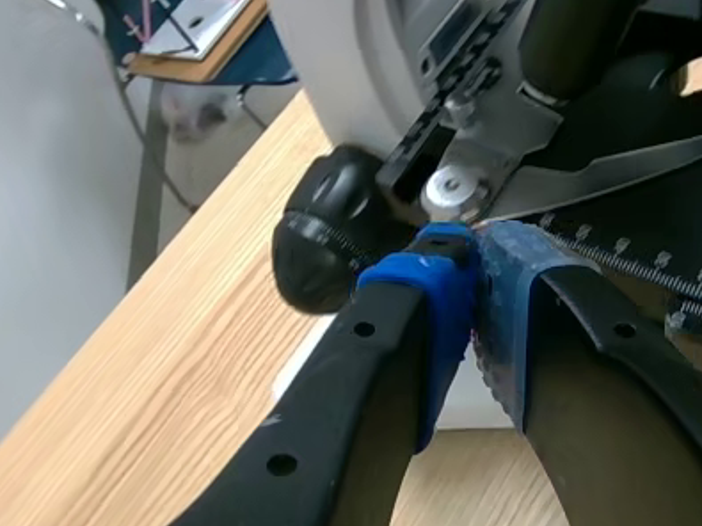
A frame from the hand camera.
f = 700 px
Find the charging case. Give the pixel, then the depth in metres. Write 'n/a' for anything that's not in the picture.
n/a
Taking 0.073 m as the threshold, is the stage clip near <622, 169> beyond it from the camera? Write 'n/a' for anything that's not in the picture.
yes
